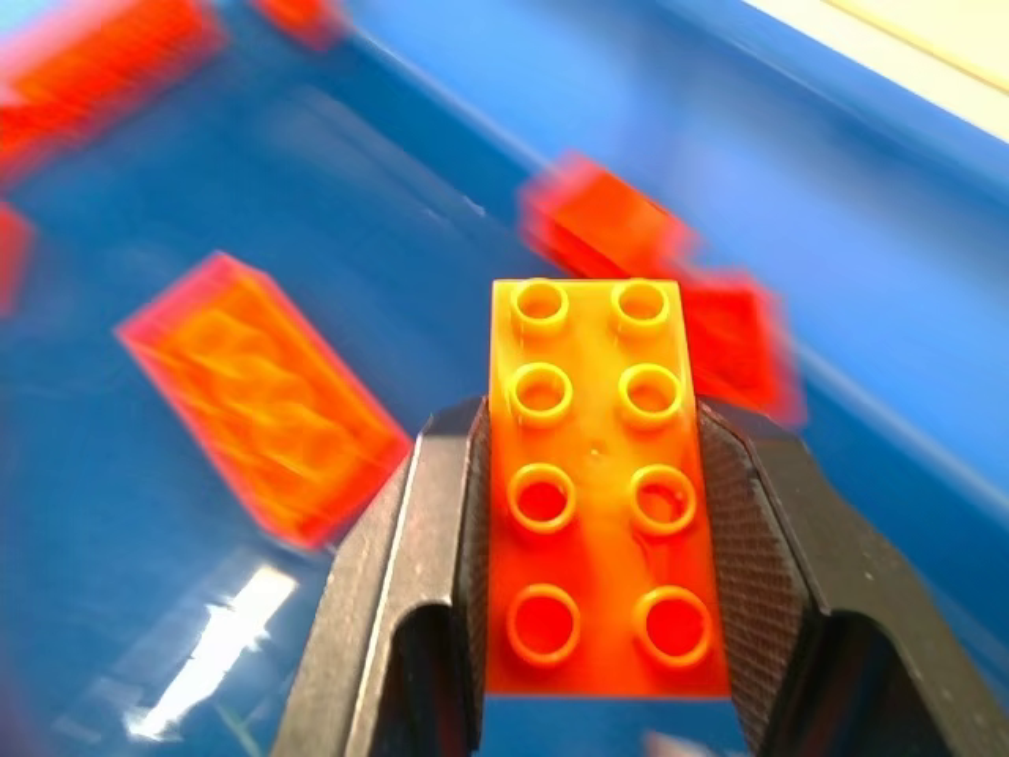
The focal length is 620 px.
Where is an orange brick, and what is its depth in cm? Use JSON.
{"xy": [604, 598], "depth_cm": 8.0}
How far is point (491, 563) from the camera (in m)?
0.082
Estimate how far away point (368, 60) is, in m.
0.238
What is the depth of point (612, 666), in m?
0.077
